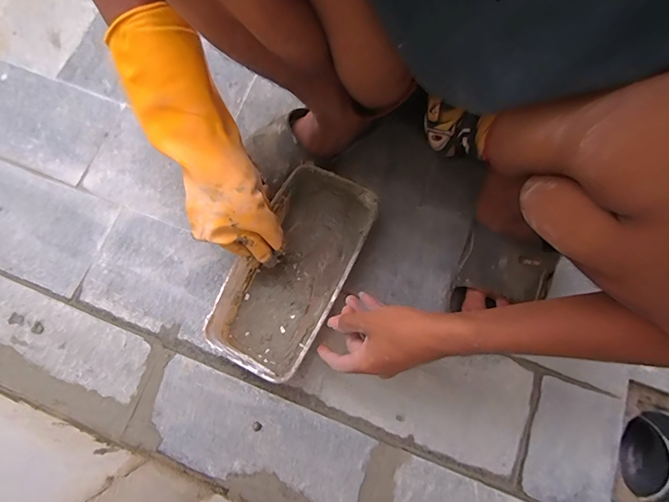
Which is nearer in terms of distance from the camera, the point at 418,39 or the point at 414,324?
the point at 418,39

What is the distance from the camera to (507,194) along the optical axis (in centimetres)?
47.5

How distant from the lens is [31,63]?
58.6 centimetres

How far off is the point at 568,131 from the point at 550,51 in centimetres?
5.2

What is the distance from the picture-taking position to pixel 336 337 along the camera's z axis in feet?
1.725

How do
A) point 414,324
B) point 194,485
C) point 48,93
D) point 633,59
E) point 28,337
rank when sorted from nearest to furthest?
point 633,59 → point 414,324 → point 194,485 → point 28,337 → point 48,93

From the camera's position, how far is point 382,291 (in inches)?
20.99

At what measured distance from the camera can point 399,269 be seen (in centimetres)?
54.0

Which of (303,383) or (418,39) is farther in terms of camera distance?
(303,383)

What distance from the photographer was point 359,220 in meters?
0.543

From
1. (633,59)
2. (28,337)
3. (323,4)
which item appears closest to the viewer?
(633,59)

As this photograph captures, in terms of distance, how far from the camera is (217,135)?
375 mm

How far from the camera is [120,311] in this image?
19.74 inches

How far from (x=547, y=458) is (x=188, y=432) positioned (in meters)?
0.422

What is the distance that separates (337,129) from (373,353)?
282 millimetres

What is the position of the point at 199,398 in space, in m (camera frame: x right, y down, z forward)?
(-0.166, 0.180, 0.470)

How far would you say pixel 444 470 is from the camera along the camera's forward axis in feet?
1.539

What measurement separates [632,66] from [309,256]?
1.239ft

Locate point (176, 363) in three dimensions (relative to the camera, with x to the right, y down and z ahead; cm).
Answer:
(-19.8, 14.0, 48.0)

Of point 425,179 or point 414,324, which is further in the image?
point 425,179

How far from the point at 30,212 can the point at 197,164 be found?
1.096ft

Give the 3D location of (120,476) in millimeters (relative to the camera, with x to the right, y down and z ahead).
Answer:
(-213, 224, 375)

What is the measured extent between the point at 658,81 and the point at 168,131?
1.168 feet
